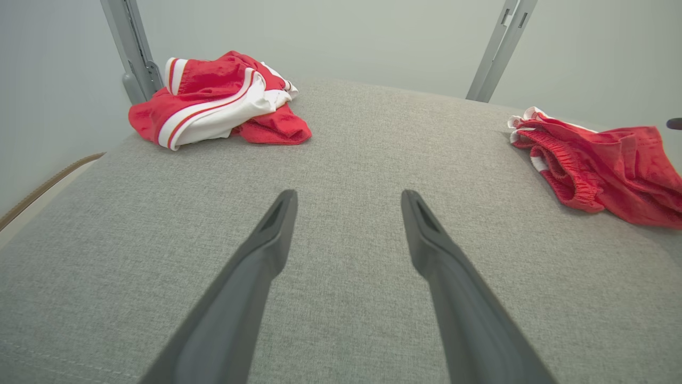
- Please report the distance between the lens and pixel (520,134).
(A) 325 millimeters (B) 149 millimeters (C) 711 millimeters (D) 68 millimeters
- (A)
- Could you estimate how far pixel (420,240) is from the camera?
(A) 80 millimeters (B) 162 millimeters
- (A)
- pixel (502,184) vs pixel (435,244), which is further away
(A) pixel (502,184) (B) pixel (435,244)
- (A)
- Distance from pixel (269,245) to pixel (520,134)?
(A) 360 millimeters (B) 195 millimeters
- (A)
- How far from pixel (502,184) is pixel (494,208)?
(A) 21 millimeters (B) 43 millimeters (C) 90 millimeters
- (B)
- From the camera's viewpoint, is pixel (494,208) closer in than pixel (269,245)?
(A) Yes (B) No
- (B)
